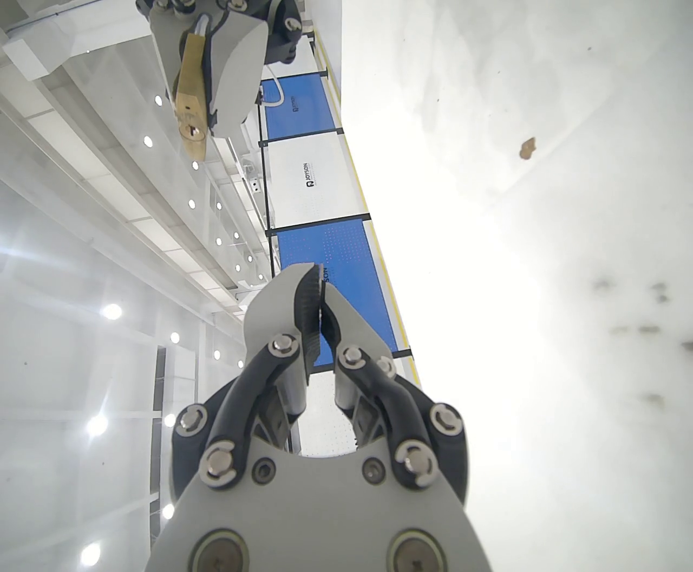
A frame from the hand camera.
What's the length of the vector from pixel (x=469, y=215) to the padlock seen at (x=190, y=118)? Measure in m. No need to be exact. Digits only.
0.2
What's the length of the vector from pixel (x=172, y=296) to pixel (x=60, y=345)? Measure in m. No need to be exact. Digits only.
2.1
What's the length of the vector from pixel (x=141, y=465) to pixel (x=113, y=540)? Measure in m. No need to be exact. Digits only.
0.9
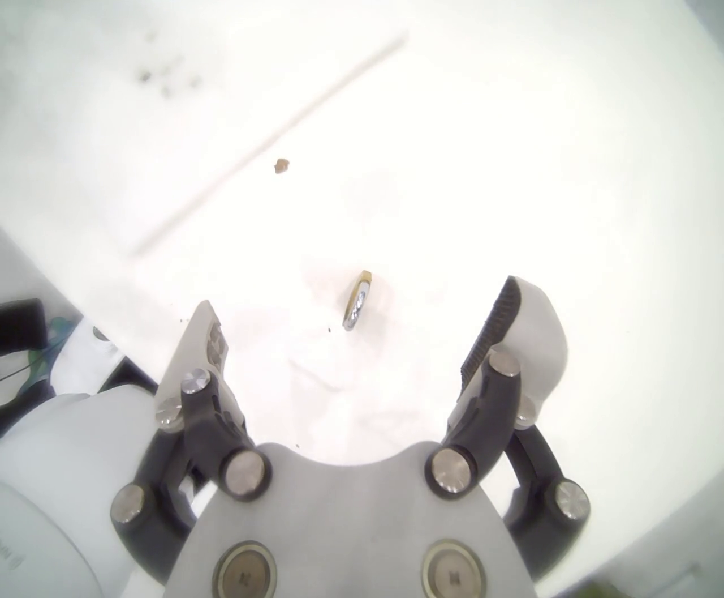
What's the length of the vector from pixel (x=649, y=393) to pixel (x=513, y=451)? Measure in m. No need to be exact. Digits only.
0.3
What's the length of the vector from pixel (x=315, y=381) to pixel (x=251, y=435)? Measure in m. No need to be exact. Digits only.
0.1
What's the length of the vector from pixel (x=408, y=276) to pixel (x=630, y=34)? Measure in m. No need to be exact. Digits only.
0.3
